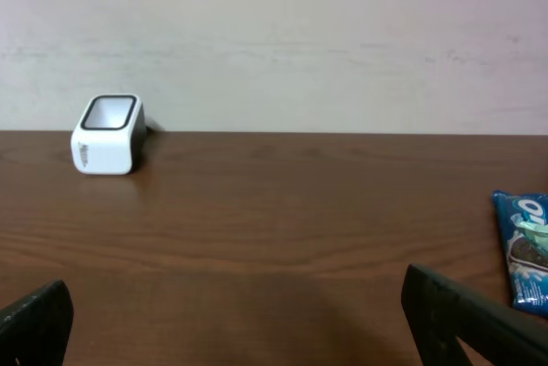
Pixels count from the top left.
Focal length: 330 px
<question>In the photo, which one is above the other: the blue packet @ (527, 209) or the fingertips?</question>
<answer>the blue packet @ (527, 209)</answer>
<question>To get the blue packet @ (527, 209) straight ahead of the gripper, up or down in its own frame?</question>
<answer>down</answer>
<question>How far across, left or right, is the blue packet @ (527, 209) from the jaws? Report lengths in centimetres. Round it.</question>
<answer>right 32</answer>
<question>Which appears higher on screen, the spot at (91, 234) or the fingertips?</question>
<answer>the spot at (91, 234)</answer>
